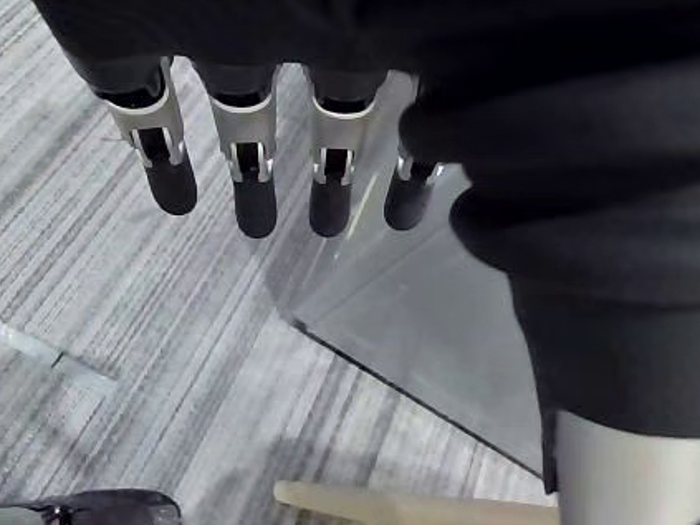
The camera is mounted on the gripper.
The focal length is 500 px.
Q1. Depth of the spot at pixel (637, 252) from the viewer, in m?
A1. 0.060 m

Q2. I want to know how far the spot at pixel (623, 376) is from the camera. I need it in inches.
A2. 2.9 in

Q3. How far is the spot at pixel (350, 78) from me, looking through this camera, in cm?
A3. 11.2 cm

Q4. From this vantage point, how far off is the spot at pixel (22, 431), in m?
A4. 0.484 m

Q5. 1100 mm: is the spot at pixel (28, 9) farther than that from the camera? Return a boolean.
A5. false

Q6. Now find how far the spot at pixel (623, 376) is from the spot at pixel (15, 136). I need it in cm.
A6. 68.7 cm

